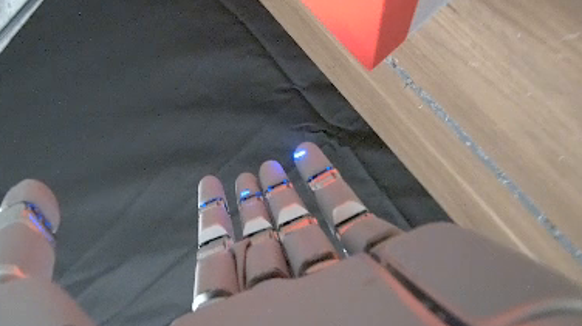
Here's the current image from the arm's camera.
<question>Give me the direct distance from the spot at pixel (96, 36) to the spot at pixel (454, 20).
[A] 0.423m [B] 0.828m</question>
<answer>B</answer>
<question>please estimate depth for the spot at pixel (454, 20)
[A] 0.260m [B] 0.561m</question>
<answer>A</answer>
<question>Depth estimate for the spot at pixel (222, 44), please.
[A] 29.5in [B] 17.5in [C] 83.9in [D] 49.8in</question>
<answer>A</answer>
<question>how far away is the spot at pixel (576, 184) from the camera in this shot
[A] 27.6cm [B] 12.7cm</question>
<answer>A</answer>
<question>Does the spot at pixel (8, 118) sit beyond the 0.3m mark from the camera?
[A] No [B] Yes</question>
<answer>B</answer>
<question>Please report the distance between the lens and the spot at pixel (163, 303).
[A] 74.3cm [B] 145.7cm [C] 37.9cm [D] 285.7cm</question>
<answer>A</answer>
